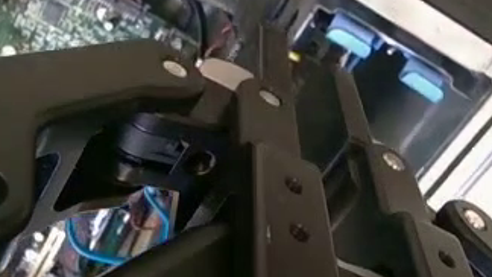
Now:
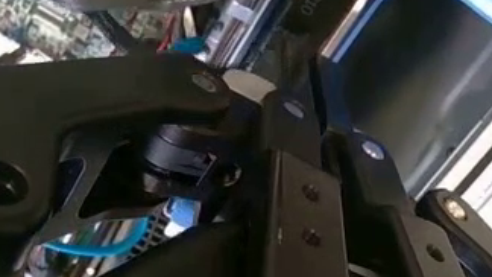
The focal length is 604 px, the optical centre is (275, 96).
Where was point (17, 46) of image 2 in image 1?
hidden
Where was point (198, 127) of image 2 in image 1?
moved
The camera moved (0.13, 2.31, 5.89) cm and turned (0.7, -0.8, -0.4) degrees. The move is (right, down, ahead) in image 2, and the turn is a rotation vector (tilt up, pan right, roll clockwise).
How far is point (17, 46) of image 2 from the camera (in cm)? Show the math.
Same point in image 1: hidden, so can't triangulate
Estimated depth ≈ 31.5 cm
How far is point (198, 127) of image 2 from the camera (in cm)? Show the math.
Same point in image 1: it moved, so can't triangulate
Estimated depth ≈ 10.9 cm
